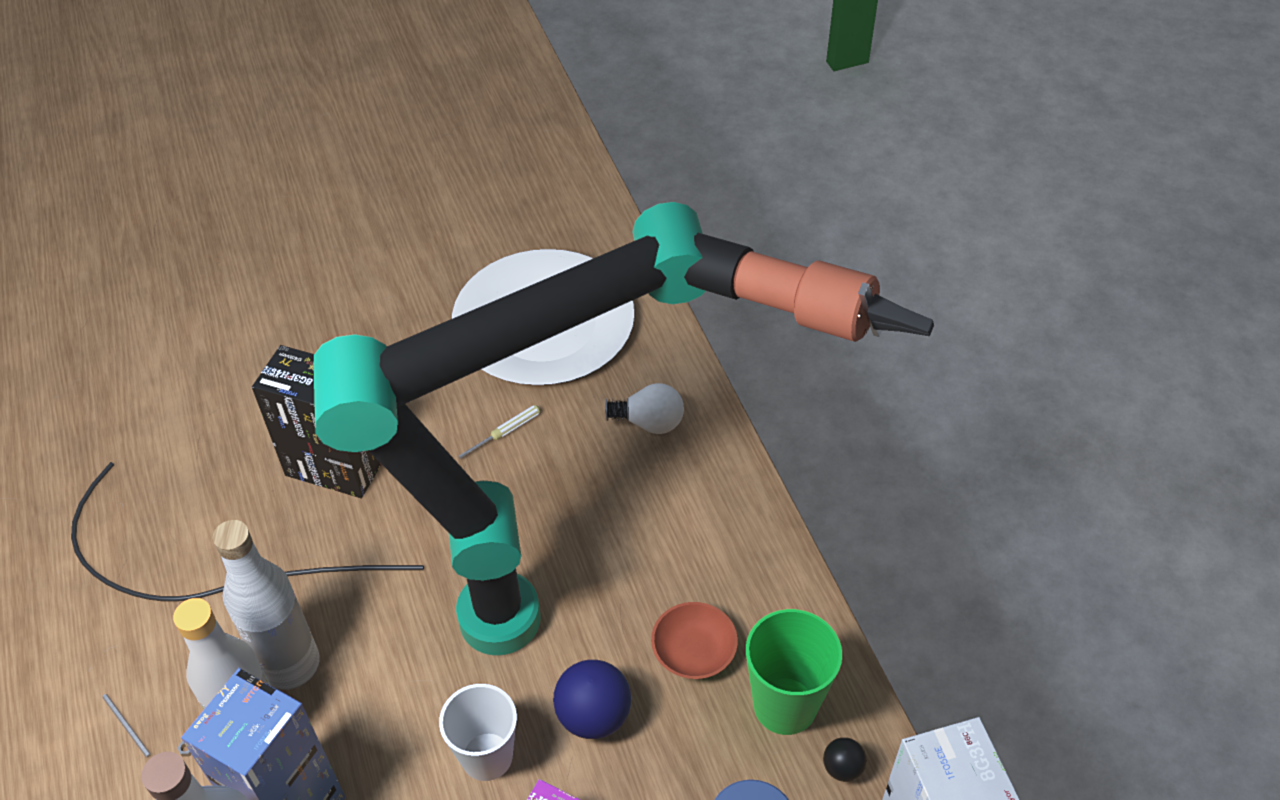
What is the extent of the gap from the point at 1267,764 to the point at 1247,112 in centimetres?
168.5

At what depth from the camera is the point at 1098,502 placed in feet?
8.21

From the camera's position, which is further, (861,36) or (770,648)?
(861,36)

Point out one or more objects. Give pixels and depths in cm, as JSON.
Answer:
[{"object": "cup", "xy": [480, 730], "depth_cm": 126.8}, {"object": "bulb", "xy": [649, 408], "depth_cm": 146.0}]

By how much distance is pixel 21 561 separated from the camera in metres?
1.41

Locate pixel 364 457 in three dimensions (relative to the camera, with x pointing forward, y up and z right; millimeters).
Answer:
(1427, -61, -293)

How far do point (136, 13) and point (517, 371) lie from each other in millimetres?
940

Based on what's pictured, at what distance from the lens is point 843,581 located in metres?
2.40

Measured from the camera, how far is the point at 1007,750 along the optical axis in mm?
2200

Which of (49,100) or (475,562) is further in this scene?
(49,100)

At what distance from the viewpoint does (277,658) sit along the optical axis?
1261mm

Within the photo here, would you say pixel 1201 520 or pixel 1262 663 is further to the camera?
pixel 1201 520

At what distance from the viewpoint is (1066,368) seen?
270.6cm

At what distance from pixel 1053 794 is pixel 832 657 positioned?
112.1 cm

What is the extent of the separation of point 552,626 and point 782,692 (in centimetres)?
27.3

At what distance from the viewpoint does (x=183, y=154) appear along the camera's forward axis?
5.916 ft

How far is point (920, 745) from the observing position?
1076mm

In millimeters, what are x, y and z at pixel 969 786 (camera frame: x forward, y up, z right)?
(1054, -304, 259)
